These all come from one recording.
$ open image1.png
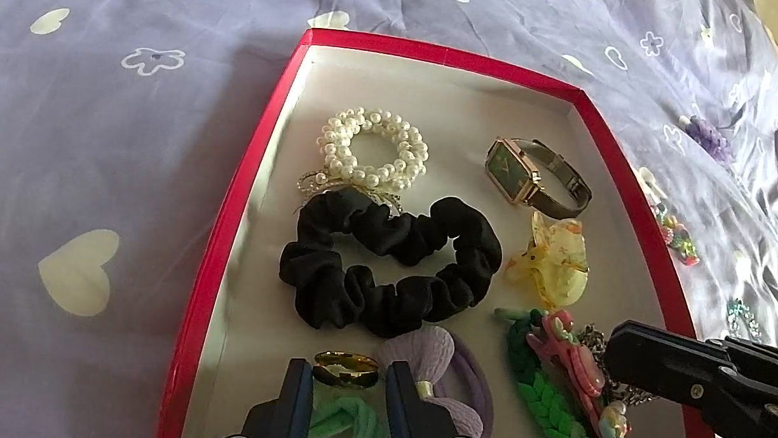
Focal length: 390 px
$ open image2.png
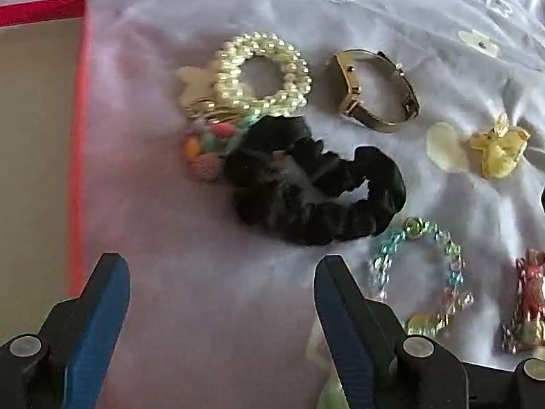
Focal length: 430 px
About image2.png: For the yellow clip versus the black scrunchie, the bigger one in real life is the black scrunchie.
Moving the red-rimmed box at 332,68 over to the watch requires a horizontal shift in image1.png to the right.
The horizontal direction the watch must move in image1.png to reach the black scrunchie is left.
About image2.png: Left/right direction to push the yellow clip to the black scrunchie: left.
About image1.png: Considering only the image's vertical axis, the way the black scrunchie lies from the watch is down.
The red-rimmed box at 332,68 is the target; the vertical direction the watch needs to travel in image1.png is up.
